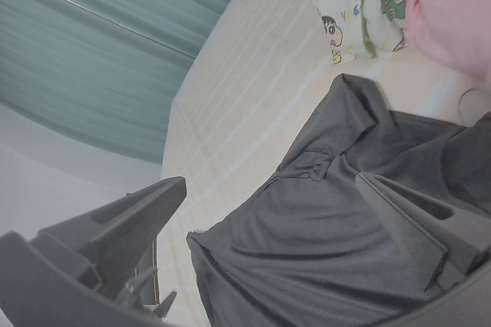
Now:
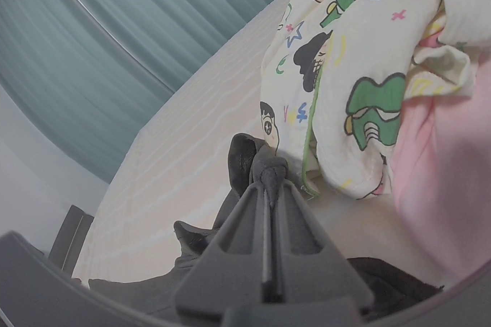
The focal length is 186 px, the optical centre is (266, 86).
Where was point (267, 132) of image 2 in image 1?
[332, 32]
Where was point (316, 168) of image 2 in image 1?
[368, 40]
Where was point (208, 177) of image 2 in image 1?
[283, 87]
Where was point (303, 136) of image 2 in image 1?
[359, 22]
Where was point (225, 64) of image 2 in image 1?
[248, 13]
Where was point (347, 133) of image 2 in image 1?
[383, 12]
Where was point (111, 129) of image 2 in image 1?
[143, 111]
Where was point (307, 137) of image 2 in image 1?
[361, 22]
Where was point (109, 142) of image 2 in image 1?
[144, 123]
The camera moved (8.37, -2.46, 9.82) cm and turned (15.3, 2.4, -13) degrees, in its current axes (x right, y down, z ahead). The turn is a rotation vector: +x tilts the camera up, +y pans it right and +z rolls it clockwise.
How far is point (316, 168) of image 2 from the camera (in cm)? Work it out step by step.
Same point in image 1: (368, 40)
Lens distortion: too large to triangulate
Depth ≈ 10.6 cm
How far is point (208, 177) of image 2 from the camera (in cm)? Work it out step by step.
Same point in image 1: (283, 87)
Lens distortion: too large to triangulate
Depth ≈ 22.6 cm
